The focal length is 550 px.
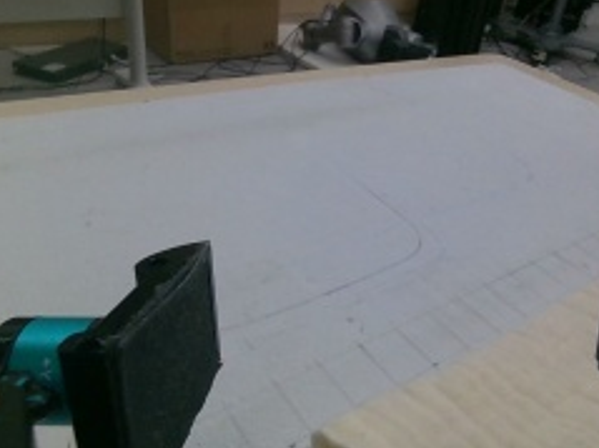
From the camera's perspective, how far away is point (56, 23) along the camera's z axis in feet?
7.563

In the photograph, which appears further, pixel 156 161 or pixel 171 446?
pixel 156 161

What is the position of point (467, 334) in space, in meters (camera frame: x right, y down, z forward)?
(0.073, 0.048, 0.228)

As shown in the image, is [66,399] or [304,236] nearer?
[66,399]

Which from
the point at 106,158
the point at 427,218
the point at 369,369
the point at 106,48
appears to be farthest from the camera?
the point at 106,48

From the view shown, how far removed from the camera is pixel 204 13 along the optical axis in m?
2.343

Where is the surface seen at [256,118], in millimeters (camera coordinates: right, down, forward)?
(-29, -74, 395)

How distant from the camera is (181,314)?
0.086 metres

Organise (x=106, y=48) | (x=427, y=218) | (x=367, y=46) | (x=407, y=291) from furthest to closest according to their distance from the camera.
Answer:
(x=367, y=46)
(x=106, y=48)
(x=427, y=218)
(x=407, y=291)

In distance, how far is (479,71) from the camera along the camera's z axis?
1.833 ft

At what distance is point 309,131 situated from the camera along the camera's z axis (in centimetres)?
38.5

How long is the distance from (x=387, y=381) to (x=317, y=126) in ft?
0.764

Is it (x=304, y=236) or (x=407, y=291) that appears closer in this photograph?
(x=407, y=291)

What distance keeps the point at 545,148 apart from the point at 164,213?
0.948 feet

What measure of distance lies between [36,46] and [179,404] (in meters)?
2.577

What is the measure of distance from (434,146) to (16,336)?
0.343 meters

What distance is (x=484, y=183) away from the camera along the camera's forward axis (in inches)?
13.57

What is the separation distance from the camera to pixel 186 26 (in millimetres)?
2332

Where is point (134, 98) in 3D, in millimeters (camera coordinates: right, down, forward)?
(-117, -89, 407)

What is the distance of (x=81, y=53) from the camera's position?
2.215m

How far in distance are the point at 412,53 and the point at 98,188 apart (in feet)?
7.448

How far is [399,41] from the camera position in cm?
240.9

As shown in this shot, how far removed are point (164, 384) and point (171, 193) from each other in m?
0.231
